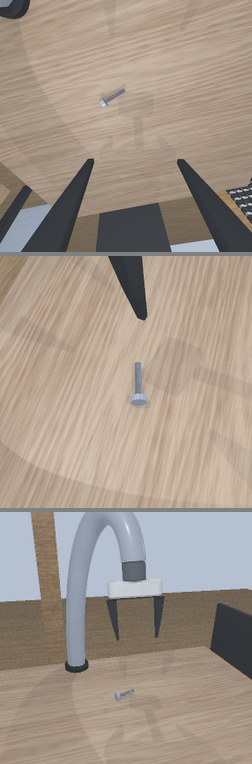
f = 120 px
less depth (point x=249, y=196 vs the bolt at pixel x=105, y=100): the bolt at pixel x=105, y=100
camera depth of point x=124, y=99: 32.7 centimetres
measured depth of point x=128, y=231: 135.6 centimetres
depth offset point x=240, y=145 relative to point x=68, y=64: 16.6 centimetres
